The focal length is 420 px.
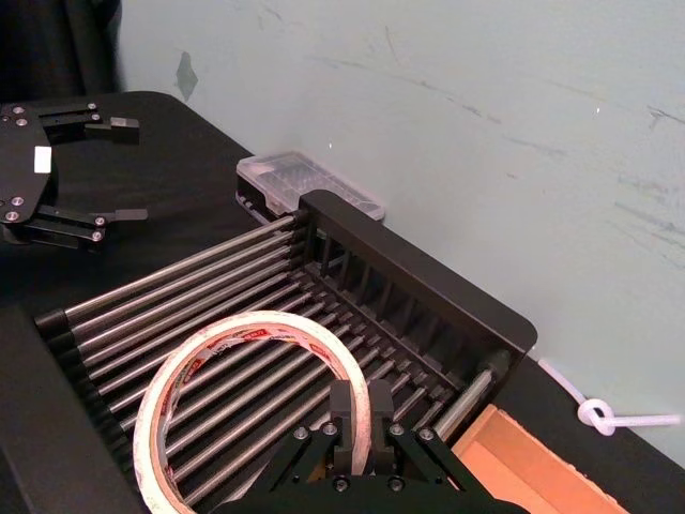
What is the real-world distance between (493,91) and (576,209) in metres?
0.11

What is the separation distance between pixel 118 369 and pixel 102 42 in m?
0.79

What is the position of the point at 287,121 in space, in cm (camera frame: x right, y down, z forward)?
(-7.2, -17.6, 52.4)

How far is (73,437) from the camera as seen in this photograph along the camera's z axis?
181 mm

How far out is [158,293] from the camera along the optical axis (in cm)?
29.0

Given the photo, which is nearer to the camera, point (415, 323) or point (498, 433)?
point (498, 433)

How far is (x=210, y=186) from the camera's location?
0.52m

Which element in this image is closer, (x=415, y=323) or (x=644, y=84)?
(x=644, y=84)

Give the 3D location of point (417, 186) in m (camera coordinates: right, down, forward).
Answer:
(0.070, -0.074, 0.406)

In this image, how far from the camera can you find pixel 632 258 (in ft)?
0.95

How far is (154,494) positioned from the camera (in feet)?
0.51

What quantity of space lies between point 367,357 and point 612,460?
196mm

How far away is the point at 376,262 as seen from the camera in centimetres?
32.5

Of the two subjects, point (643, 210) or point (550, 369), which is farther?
point (550, 369)

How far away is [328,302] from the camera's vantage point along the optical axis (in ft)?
1.22

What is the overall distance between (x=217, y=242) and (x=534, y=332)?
30.8cm

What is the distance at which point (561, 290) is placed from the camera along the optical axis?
336mm

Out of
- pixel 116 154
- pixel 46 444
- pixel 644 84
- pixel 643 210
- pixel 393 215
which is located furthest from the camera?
pixel 116 154

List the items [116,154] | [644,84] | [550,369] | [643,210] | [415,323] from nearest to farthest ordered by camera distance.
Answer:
1. [644,84]
2. [643,210]
3. [415,323]
4. [550,369]
5. [116,154]

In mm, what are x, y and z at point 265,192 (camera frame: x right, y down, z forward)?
(-82, -74, 438)

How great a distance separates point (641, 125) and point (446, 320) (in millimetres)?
175

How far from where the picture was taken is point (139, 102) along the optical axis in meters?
0.69

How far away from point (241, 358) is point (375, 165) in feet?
0.78
